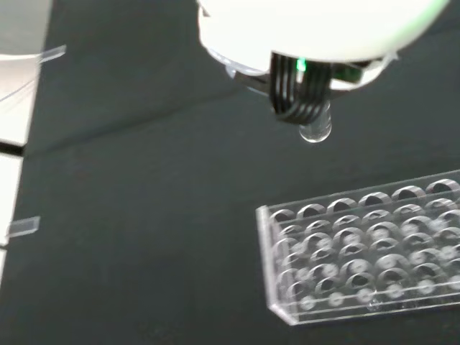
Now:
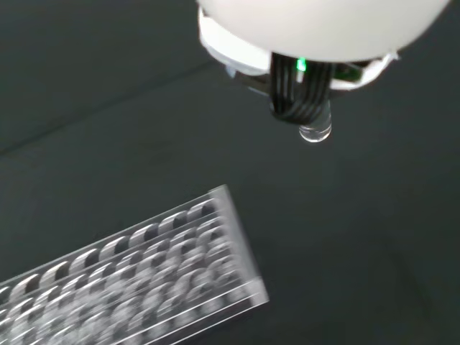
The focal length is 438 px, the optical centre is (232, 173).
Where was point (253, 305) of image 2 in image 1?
out of view
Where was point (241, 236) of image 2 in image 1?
out of view
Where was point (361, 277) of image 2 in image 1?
out of view
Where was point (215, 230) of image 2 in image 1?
out of view
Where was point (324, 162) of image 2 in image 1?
out of view
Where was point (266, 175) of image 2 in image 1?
out of view
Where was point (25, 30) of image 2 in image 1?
out of view
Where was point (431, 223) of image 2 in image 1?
out of view
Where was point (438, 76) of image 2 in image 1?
out of view
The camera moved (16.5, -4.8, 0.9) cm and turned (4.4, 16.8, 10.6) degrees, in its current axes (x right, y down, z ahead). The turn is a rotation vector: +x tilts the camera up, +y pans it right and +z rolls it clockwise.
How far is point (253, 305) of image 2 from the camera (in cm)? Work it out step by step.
Match in image 1: out of view, so can't triangulate
Estimated depth ~ 36.8 cm
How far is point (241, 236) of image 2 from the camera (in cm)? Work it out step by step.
Match in image 1: out of view, so can't triangulate
Estimated depth ~ 39.9 cm
